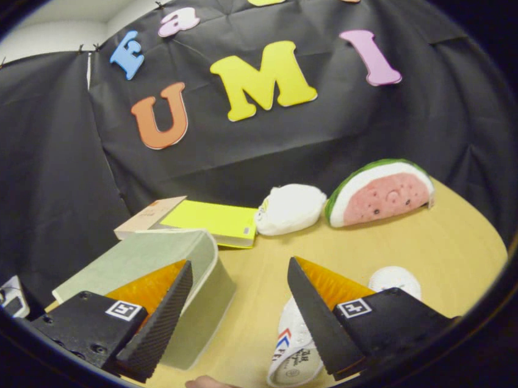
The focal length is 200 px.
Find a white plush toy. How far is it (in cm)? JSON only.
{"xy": [290, 210], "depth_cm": 44.4}
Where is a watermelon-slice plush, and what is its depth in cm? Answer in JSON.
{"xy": [382, 194], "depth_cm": 35.4}
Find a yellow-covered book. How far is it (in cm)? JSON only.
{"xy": [210, 220], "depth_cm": 51.1}
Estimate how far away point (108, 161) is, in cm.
93.9
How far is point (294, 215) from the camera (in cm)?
44.1
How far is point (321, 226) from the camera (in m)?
0.450
